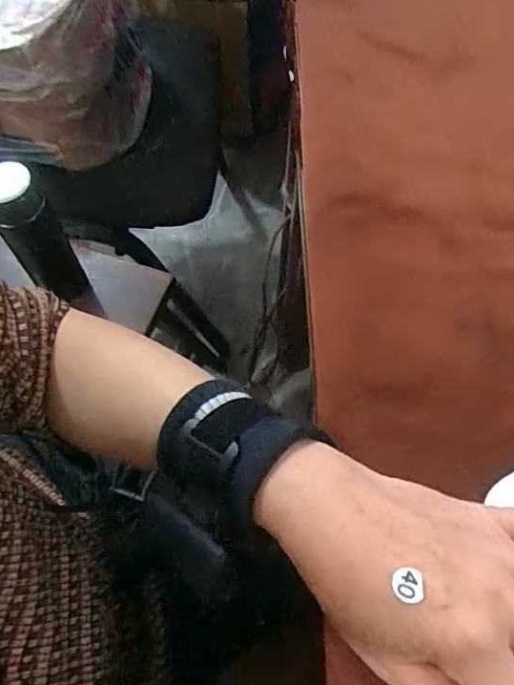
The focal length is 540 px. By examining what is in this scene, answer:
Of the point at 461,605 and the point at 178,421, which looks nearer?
the point at 461,605

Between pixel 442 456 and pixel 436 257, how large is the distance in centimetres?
12.4

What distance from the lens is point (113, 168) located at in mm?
823

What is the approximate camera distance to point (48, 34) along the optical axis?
666mm

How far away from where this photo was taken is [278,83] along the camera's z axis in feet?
3.227

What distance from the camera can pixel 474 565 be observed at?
0.223 metres

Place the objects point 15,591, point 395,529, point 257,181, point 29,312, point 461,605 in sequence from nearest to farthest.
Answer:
point 461,605 → point 395,529 → point 15,591 → point 29,312 → point 257,181

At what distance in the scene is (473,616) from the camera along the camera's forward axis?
8.18 inches

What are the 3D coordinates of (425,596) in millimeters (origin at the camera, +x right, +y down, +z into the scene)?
(65, 98, 213)

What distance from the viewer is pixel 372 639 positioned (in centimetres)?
22.1

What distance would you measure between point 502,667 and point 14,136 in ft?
2.845

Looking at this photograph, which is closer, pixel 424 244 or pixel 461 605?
pixel 461 605

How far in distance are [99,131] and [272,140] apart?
0.478 meters

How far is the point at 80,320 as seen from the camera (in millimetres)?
337

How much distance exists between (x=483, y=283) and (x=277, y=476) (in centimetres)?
17.5

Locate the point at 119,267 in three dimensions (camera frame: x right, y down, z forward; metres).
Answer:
(-0.192, -0.105, 0.740)

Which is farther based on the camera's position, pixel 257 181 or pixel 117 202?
pixel 257 181

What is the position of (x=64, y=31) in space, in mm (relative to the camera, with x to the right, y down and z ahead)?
(-246, -396, 663)

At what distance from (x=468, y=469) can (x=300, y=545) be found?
98 mm

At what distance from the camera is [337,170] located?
37.1 centimetres

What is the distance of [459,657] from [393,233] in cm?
23.1

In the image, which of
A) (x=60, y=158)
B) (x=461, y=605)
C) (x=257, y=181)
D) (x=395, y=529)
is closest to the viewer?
(x=461, y=605)

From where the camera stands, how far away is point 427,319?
1.031 ft
